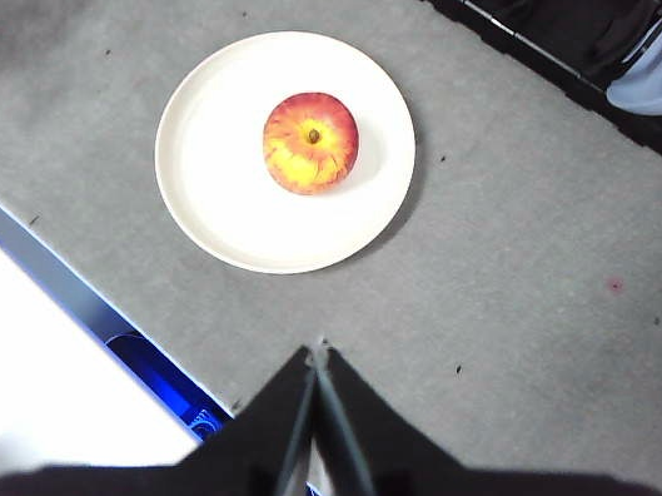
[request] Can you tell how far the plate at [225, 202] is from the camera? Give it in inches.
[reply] Measured from the camera, the plate at [225, 202] is 17.5 inches away.
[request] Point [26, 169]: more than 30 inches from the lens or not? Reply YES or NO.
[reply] NO.
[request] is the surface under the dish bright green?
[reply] no, the surface under the dish is grey.
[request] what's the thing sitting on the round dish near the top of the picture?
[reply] a red and yellow apple
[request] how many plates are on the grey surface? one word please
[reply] one
